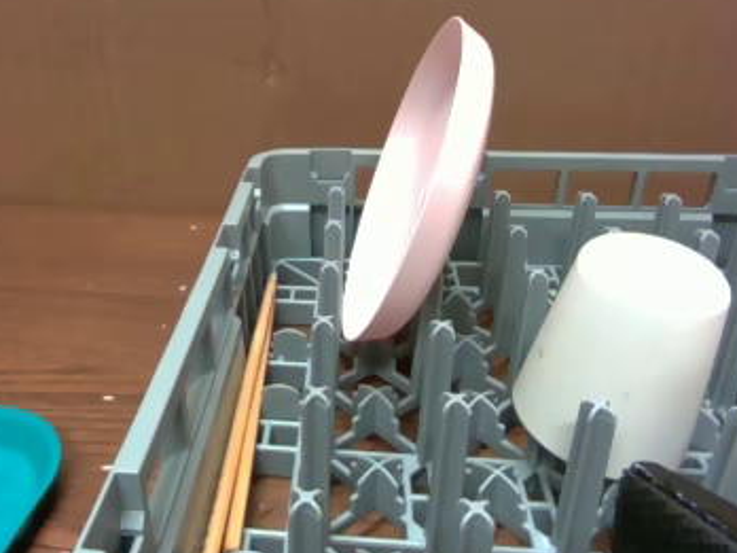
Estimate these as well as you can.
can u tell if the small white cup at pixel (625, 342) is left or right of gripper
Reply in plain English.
In this image, the small white cup at pixel (625, 342) sits on the gripper's right.
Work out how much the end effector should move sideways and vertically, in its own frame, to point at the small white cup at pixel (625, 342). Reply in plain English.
In gripper coordinates, pointing the fingers straight at the small white cup at pixel (625, 342) calls for a shift of 5.1 in to the right and 2.8 in down.
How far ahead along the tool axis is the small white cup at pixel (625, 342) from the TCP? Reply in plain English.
Only counting the approach direction, the small white cup at pixel (625, 342) is forward of the fingertip plane by 5.9 in.
